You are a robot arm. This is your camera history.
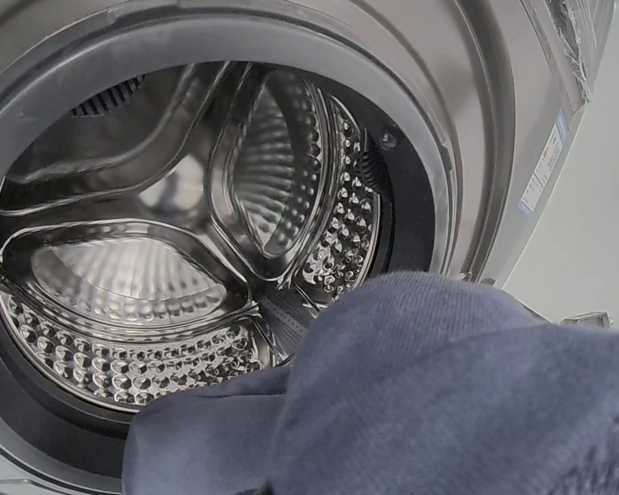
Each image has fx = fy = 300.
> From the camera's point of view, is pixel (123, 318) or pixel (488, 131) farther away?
pixel (123, 318)
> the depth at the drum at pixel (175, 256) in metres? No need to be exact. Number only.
0.43
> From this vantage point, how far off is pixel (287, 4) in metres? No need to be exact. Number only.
0.09
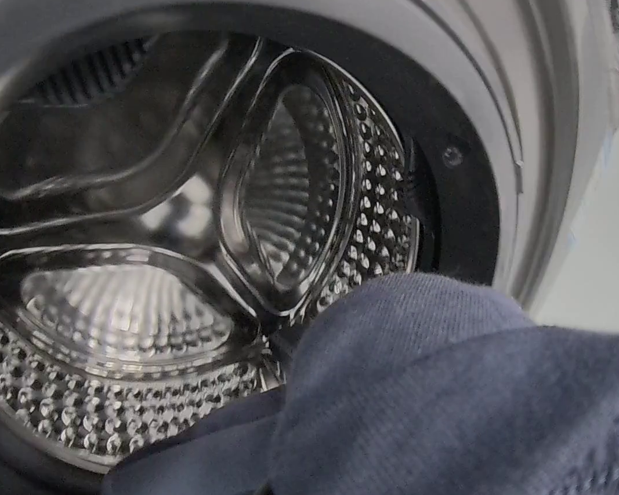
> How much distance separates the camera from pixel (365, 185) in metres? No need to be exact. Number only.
0.44
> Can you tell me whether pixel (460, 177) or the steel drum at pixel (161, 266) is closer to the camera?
pixel (460, 177)
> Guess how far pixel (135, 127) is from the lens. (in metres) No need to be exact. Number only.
0.29
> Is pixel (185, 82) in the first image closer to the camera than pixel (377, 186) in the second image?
Yes.
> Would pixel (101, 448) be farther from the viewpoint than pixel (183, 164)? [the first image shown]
No.
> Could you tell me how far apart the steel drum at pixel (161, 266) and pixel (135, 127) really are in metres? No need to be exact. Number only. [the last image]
0.16
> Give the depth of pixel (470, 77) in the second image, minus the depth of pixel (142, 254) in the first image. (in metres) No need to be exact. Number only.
-0.31
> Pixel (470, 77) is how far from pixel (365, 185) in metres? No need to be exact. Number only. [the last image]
0.35
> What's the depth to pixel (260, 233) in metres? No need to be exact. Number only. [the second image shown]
0.41
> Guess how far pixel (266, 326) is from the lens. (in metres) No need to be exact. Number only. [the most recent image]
0.47
